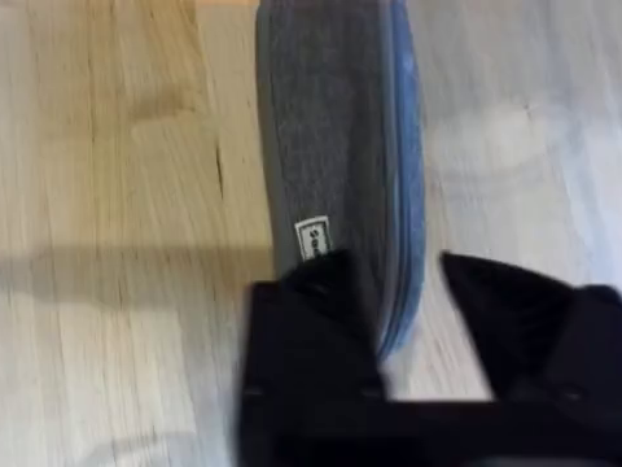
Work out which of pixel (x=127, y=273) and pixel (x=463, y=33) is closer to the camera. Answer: Pixel (x=127, y=273) is closest.
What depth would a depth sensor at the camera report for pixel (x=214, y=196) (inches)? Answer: Estimated at 10.6 in.
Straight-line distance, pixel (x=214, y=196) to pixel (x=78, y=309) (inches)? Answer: It comes to 3.7 in.
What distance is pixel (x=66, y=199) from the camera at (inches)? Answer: 9.9 in.
